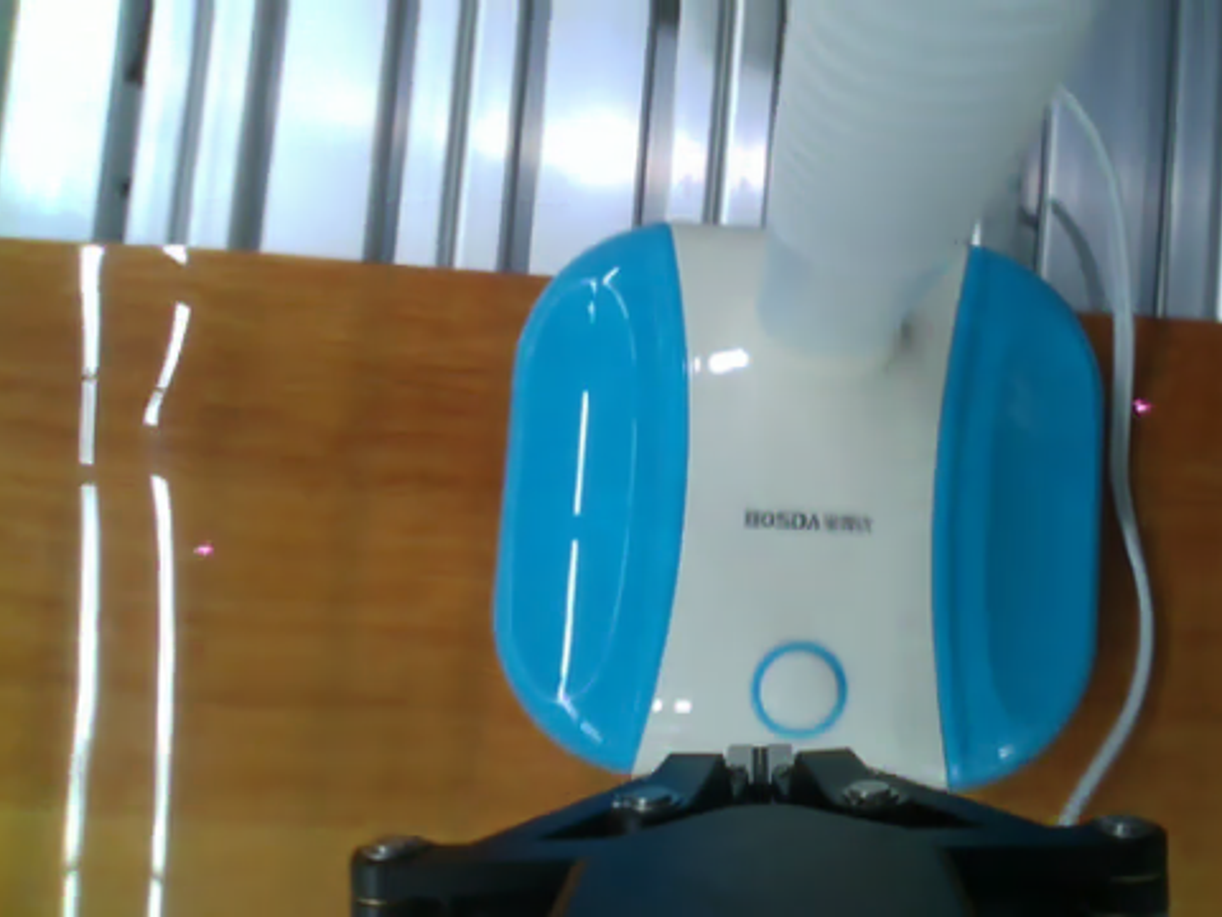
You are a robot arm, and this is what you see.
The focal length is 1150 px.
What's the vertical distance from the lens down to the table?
336 mm

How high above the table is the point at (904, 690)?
29 mm

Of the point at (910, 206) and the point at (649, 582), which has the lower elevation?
The point at (649, 582)

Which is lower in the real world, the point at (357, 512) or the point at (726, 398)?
The point at (357, 512)

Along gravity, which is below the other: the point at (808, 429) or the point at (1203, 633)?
The point at (1203, 633)

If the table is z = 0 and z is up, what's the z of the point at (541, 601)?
26 mm

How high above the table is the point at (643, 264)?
30 mm

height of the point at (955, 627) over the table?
31 mm

